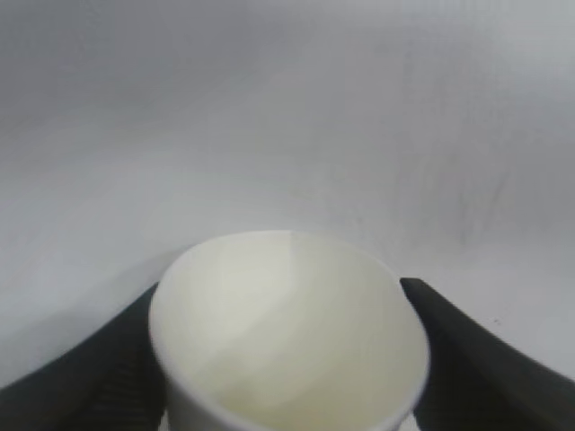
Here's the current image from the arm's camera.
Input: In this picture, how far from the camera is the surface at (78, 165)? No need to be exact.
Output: Approx. 147 mm.
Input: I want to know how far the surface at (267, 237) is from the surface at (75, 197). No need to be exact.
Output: Approx. 64 mm.
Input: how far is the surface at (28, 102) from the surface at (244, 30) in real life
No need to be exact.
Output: Approx. 70 mm.
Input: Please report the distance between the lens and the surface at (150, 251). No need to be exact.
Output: Approx. 152 mm.
